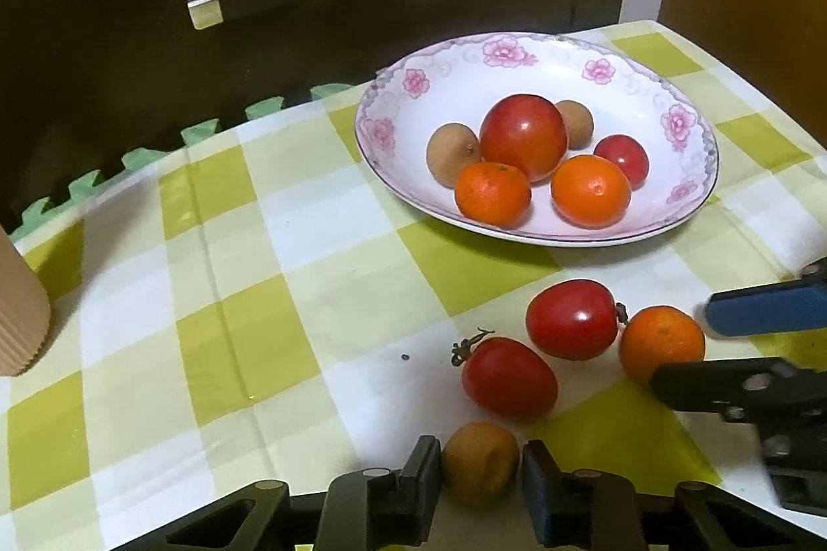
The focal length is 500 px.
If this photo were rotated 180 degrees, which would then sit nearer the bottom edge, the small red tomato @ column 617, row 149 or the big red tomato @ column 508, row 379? the small red tomato
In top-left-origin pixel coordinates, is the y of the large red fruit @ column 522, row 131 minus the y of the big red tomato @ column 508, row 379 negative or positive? negative
